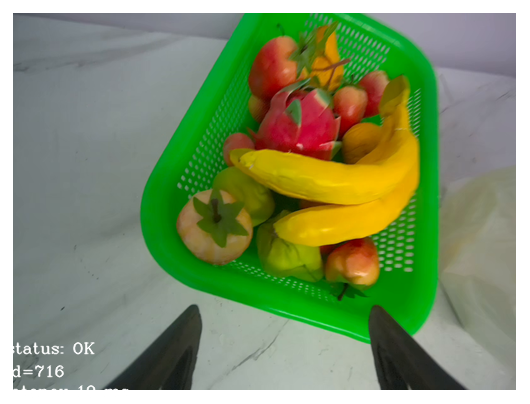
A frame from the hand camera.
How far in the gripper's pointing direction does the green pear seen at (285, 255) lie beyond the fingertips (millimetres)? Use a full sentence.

The forward distance from the fingertips along the approach axis to the green pear seen at (285, 255) is 99 mm.

